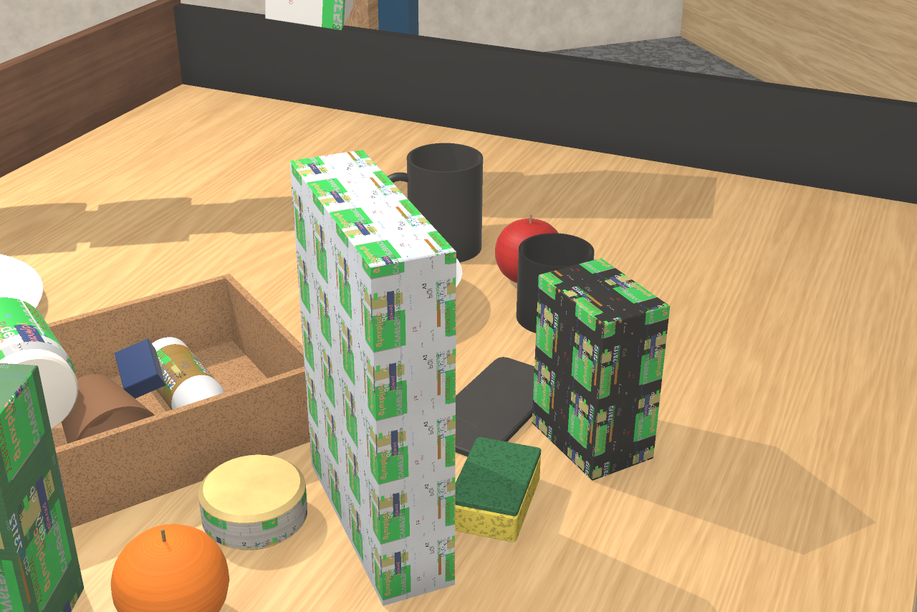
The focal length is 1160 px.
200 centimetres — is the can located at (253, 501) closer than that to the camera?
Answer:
yes
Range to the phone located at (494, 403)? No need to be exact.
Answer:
108 centimetres
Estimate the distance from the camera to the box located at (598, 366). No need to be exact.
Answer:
94 centimetres
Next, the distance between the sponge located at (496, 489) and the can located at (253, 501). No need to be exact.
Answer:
19 centimetres
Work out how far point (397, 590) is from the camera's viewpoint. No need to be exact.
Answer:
86 centimetres
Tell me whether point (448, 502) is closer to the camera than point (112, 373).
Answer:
yes
